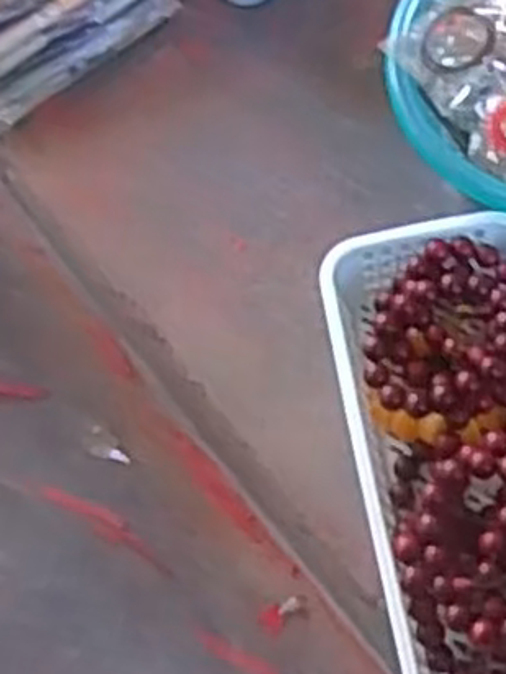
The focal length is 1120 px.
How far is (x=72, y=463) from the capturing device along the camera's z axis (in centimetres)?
85.7

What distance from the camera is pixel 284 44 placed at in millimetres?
774

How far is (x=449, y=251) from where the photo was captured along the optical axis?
0.650 metres

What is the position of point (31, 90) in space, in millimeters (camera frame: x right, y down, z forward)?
(-148, -165, 752)

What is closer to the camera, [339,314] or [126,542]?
[339,314]

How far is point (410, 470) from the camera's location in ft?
2.102

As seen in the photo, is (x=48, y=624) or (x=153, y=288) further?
(x=48, y=624)

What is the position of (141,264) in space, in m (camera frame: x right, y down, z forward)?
(-0.069, -0.046, 0.710)

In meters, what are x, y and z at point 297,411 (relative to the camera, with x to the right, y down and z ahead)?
(0.026, 0.043, 0.664)

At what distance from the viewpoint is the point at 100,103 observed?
2.529ft

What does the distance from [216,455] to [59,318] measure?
0.170m

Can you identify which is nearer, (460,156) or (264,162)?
(460,156)

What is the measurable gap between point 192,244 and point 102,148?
0.103 metres

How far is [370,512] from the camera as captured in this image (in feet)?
1.916

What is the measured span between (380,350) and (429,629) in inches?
5.75

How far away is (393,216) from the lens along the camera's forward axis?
0.711m

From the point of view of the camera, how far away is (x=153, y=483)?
2.793 feet

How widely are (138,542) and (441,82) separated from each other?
396mm

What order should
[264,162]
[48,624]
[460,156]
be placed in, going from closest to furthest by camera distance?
[460,156] < [264,162] < [48,624]

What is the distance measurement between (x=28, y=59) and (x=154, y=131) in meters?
0.094

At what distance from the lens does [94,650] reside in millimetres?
810

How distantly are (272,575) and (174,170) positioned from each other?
0.293 meters

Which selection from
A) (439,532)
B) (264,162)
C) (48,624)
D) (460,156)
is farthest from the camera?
(48,624)
